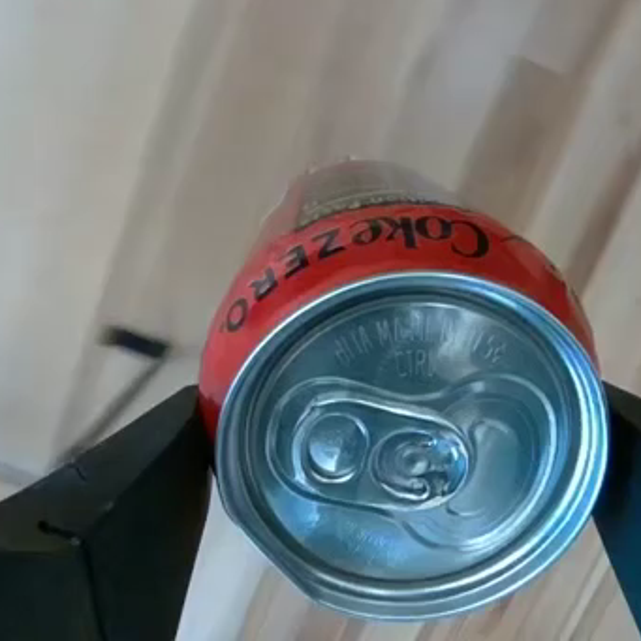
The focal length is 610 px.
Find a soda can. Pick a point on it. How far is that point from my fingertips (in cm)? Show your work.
Where the fingertips would meet: pixel (395, 415), depth ≈ 11.0 cm
Soda can: pixel (403, 403), depth ≈ 8.1 cm
Forward = object depth - fingertip depth = 8.1 - 11.0 = -2.9 cm
Right of the fingertips ≈ -0.2 cm
Down from the fingertips ≈ -0.7 cm
Straight-line distance = √(forward² + right² + down²) = √((-2.9)² + (-0.2)² + (-0.7)²) = 3.0 cm
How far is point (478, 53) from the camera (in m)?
0.308
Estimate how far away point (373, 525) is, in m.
0.085
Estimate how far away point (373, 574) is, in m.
0.087
